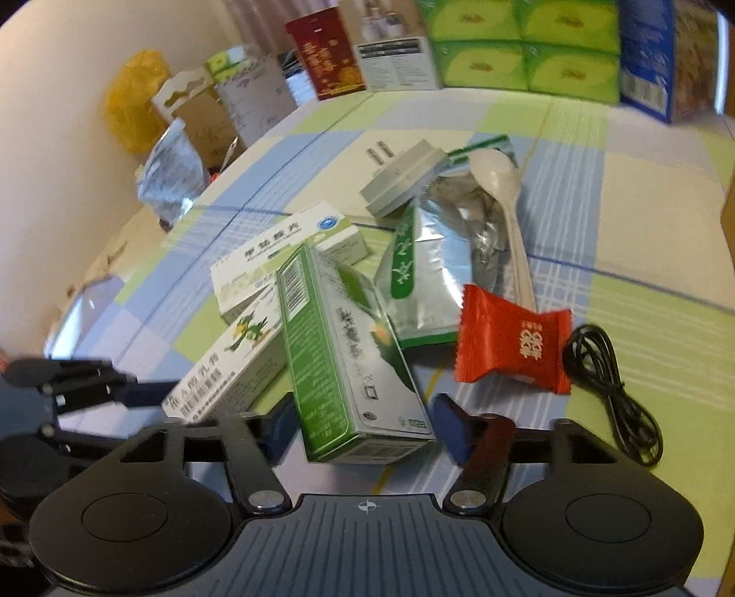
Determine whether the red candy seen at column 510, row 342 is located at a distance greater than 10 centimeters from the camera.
Yes.
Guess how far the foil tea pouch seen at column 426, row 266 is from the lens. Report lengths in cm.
The camera sees the foil tea pouch seen at column 426, row 266 at a depth of 19.0 centimeters.
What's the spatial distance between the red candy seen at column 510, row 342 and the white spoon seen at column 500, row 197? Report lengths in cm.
The segment joining the red candy seen at column 510, row 342 and the white spoon seen at column 500, row 197 has a length of 9.8 centimeters.
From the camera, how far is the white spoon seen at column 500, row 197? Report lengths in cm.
The distance between the lens and the white spoon seen at column 500, row 197 is 19.5 centimeters.
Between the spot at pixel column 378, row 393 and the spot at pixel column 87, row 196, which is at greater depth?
Depth comparison of the spot at pixel column 378, row 393 and the spot at pixel column 87, row 196: the farther is the spot at pixel column 87, row 196.
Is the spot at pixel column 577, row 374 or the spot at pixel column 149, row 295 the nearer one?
Looking at the spot at pixel column 577, row 374 and the spot at pixel column 149, row 295, the camera sits closer to the spot at pixel column 577, row 374.
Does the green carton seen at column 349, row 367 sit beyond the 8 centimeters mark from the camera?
Yes.
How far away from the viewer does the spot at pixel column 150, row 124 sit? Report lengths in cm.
The photo places the spot at pixel column 150, row 124 at a depth of 109.8 centimeters.
